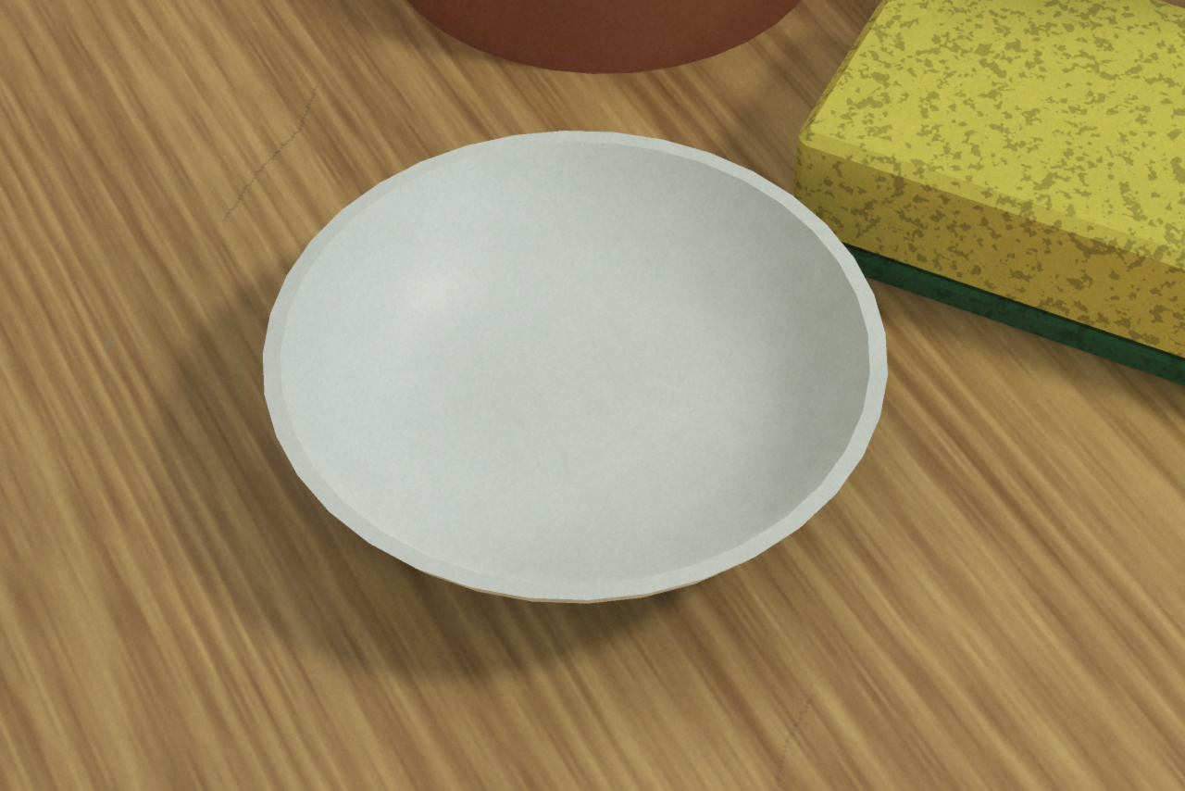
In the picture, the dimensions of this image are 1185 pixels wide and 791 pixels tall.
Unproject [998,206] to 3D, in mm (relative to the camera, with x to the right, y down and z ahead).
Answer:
(72, -34, 389)

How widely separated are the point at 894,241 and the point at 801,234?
0.072ft

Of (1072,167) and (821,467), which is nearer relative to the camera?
(821,467)

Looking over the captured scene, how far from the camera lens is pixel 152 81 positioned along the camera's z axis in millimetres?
455

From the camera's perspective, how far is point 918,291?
41.3 cm

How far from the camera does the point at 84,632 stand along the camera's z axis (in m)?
0.366

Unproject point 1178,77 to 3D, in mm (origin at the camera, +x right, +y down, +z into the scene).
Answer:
(109, -59, 409)

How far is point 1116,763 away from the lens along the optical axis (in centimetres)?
34.9

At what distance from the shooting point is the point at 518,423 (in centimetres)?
39.0

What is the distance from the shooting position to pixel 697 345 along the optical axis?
0.402 meters

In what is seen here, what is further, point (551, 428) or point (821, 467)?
point (551, 428)

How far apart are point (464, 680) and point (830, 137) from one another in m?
0.120

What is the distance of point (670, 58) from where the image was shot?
17.93 inches

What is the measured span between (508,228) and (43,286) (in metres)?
0.090

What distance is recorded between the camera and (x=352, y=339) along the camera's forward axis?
1.286 ft

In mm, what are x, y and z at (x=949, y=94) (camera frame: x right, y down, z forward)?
(66, -56, 406)

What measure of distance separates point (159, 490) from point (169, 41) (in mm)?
121

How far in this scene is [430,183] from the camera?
404 millimetres

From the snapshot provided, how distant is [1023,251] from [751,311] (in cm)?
5.0

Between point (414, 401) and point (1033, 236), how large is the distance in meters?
0.114
